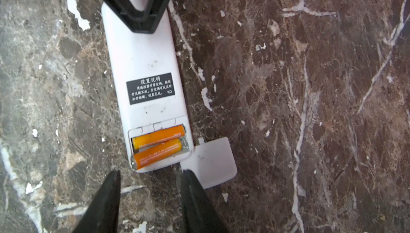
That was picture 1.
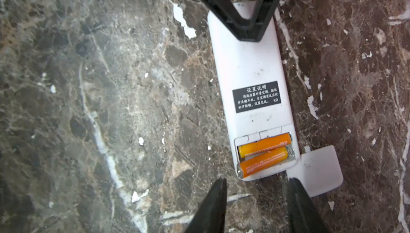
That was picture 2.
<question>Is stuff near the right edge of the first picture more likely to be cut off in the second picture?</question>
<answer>Yes</answer>
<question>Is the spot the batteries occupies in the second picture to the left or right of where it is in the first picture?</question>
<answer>Right</answer>
